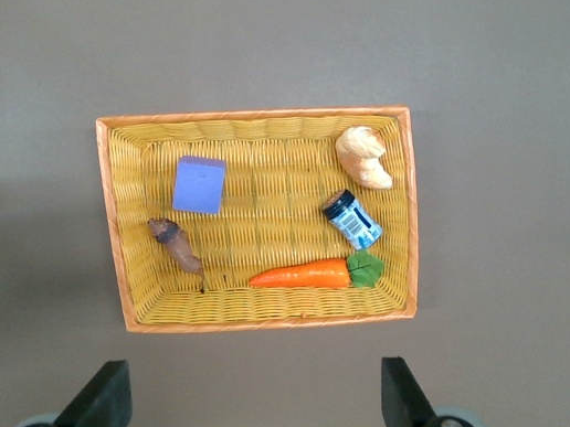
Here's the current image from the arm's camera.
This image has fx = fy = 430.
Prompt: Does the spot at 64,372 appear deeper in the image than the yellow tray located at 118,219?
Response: yep

